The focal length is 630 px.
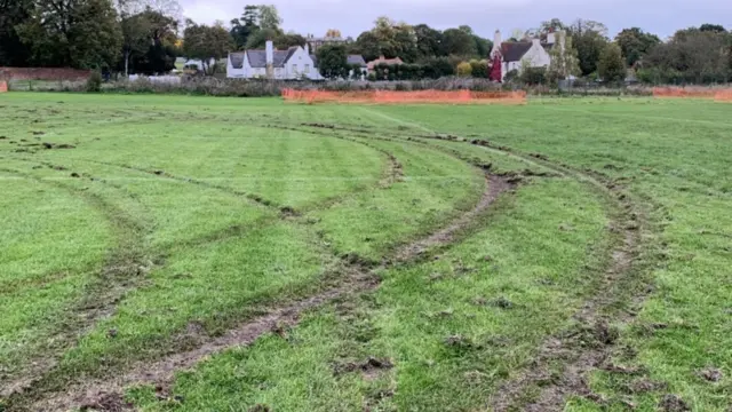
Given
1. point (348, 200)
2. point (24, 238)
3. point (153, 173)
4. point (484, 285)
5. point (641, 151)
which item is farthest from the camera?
point (641, 151)

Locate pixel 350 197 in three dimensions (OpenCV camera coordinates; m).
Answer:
(-0.27, -0.15, 10.95)

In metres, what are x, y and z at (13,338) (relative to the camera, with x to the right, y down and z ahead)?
(-2.86, 1.07, 5.08)

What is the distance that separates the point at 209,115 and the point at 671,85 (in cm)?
6141

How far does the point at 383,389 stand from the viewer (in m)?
4.36

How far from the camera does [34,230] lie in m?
8.23

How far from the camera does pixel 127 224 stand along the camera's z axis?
8789 mm

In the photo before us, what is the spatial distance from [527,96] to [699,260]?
51.0m

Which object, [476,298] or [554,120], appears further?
[554,120]

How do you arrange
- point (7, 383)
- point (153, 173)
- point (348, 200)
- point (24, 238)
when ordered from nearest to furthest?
point (7, 383) → point (24, 238) → point (348, 200) → point (153, 173)

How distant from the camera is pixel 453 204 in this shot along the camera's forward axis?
1042cm

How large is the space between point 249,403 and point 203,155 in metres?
12.4

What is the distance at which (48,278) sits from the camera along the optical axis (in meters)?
6.43

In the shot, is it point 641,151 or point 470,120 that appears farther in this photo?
point 470,120

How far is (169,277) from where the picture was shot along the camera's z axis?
660cm

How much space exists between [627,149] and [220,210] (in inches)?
476

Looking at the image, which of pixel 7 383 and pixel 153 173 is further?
pixel 153 173

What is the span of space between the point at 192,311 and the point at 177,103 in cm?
3744

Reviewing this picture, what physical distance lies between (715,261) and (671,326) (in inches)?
91.2

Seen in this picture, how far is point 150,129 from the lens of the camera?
2219 centimetres

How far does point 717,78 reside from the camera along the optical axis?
7575cm

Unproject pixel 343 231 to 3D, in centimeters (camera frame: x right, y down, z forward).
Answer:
(-31, 35, 857)

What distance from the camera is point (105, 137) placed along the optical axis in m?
19.4
